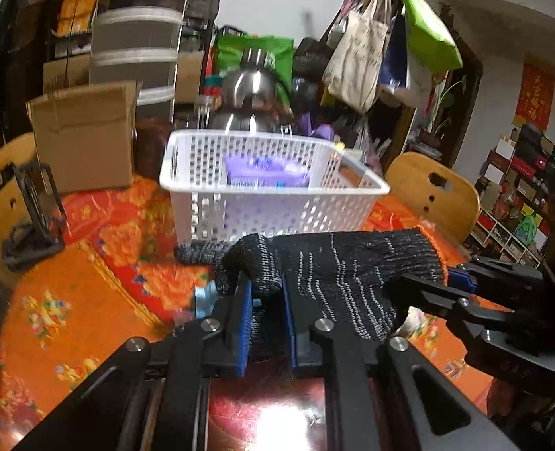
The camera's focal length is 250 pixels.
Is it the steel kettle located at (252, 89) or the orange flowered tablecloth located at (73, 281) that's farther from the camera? steel kettle
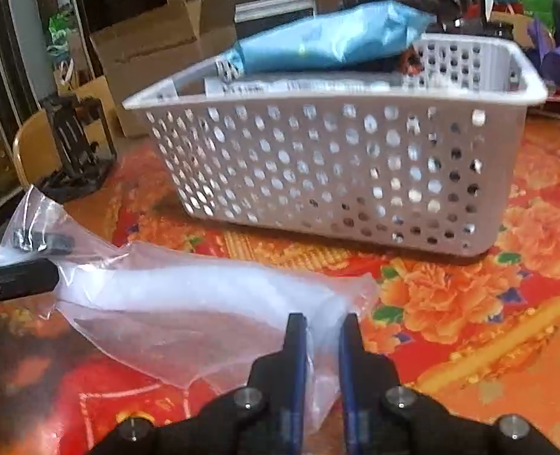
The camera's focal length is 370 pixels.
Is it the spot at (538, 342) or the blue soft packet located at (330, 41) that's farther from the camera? blue soft packet located at (330, 41)
